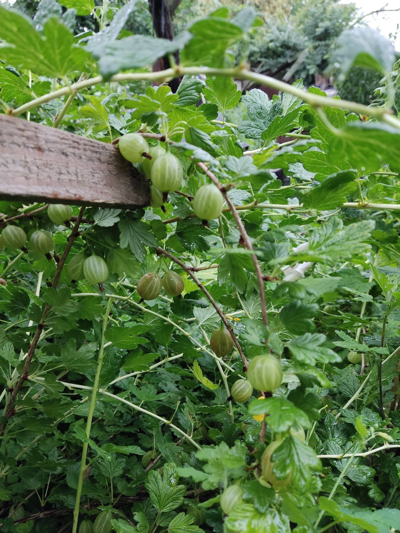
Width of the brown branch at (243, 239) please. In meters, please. 0.003 meters
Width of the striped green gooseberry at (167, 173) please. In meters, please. 0.017 meters
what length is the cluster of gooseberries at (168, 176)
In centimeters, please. 6.8 centimeters
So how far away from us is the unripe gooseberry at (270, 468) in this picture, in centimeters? 18.8 centimeters
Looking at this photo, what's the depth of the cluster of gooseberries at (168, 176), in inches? 9.1 inches
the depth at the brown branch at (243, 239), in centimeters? 22.3 centimeters
